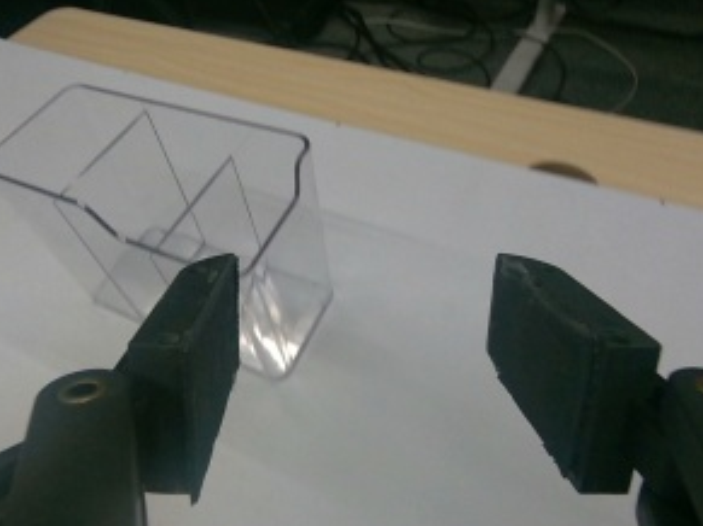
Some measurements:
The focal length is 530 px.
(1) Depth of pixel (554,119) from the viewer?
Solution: around 385mm
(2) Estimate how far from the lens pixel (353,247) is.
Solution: around 296mm
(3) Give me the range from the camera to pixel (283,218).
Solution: around 195mm
